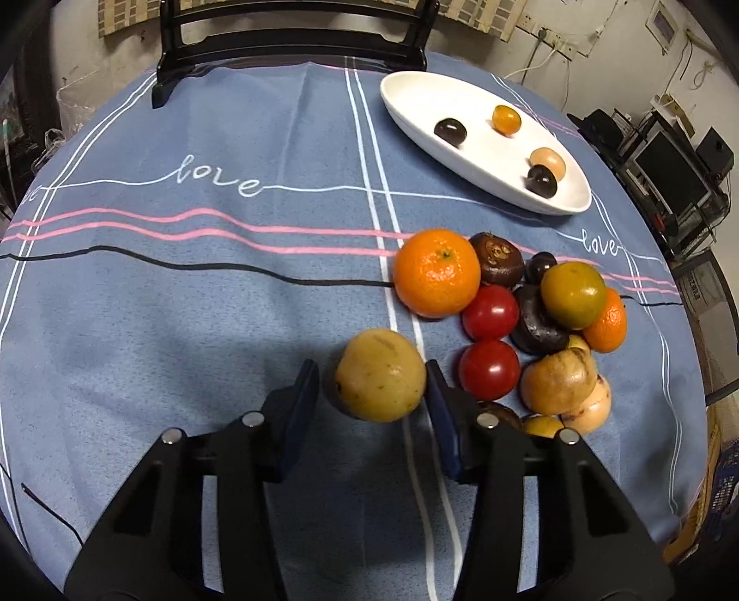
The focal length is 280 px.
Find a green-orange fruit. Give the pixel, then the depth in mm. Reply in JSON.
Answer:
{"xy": [573, 294], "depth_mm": 121}

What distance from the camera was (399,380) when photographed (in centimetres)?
10.1

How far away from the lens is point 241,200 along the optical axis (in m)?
0.160

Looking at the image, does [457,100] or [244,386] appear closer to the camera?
[244,386]

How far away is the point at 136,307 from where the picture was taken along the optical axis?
0.109 m

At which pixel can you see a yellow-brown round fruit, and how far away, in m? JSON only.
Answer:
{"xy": [380, 375], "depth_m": 0.101}

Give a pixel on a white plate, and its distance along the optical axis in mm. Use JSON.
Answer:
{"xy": [416, 88], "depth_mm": 269}

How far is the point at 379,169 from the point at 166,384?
195 mm

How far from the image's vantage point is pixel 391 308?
151mm

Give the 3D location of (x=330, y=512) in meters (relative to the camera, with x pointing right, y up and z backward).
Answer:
(-0.016, -0.093, -0.093)

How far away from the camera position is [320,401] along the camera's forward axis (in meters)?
0.120

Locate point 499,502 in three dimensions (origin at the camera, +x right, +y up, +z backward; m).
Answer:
(0.029, -0.046, -0.045)

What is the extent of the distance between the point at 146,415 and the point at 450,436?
124 millimetres

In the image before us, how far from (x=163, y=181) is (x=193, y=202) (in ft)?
0.140

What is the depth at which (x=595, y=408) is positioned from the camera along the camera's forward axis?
11.8 centimetres

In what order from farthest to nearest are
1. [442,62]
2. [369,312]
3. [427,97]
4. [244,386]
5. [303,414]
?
[442,62], [427,97], [369,312], [244,386], [303,414]

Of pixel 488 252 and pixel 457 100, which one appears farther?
pixel 457 100

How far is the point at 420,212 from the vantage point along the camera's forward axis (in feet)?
0.614

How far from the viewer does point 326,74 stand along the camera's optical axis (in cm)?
28.3

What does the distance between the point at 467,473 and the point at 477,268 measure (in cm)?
10.0
